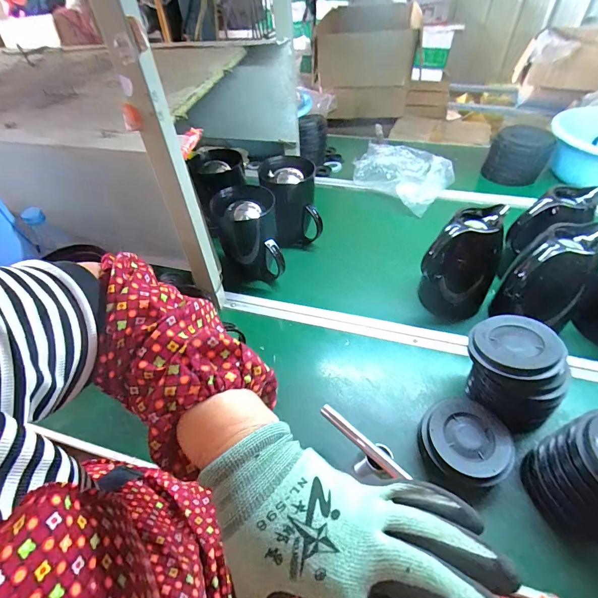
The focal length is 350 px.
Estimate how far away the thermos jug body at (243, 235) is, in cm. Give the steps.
Edges: (240, 185), (255, 280)
Real size ≈ 21.0 cm
Size in the image = √((255 - 240)² + (280 - 185)²) = 96 px
Distance from the camera = focal length · real size / size in the image = 350 · 21.0 / 96 = 76.6 cm
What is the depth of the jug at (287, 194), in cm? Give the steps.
Edges: (283, 155), (296, 245)
Real size ≈ 22.2 cm
Size in the image = √((296 - 283)² + (245 - 155)²) = 91 px
Distance from the camera = focal length · real size / size in the image = 350 · 22.2 / 91 = 85.4 cm
